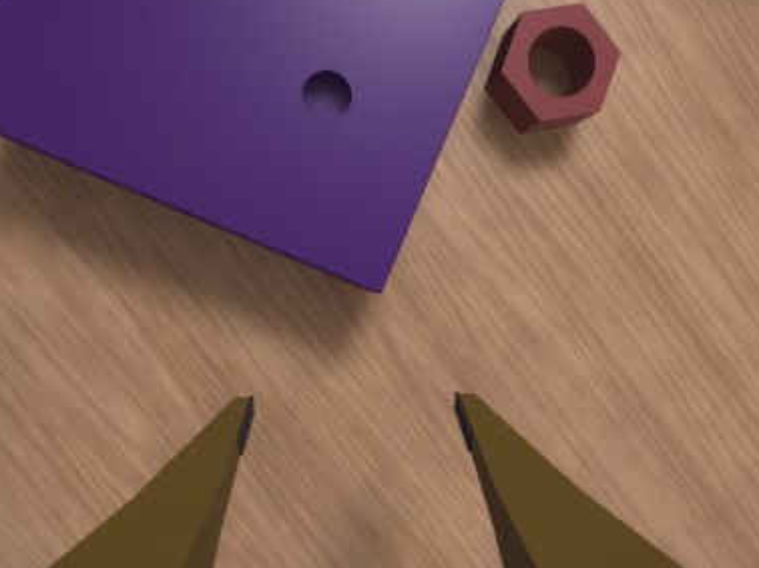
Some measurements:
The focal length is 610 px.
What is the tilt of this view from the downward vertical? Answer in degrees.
8
